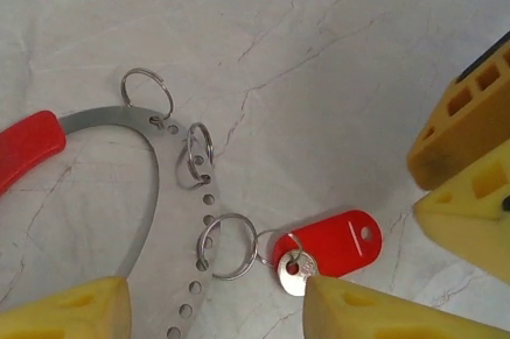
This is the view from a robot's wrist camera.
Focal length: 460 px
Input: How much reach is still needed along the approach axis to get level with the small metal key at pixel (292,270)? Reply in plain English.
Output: That'd be 6.1cm.
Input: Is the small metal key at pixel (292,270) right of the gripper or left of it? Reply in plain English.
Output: Confirmed: right.
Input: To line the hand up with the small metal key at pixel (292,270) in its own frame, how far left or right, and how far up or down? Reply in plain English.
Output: Shift 2.9cm to the right and 4.9cm down.
